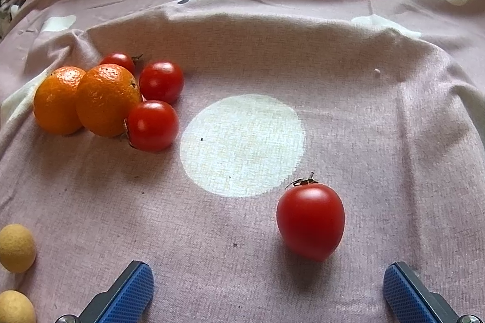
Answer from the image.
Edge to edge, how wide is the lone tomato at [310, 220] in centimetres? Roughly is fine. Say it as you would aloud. Three centimetres
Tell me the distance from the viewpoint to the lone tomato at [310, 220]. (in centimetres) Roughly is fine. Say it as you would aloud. Ten centimetres
